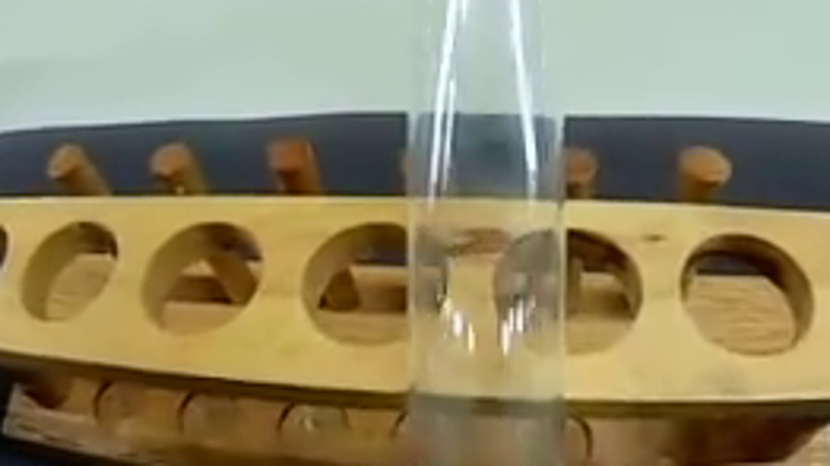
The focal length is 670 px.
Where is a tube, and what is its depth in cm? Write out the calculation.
Pixel: (489, 242)
Edges: (410, 413), (562, 413)
Span in the image = 562 − 410 = 152 px
True span ≈ 2.0 cm
Distance = focal length × true span ÷ span in the image = 670 × 2.0 ÷ 152 = 8.8 cm
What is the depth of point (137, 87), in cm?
142.9
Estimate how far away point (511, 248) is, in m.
0.086
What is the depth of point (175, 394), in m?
0.164
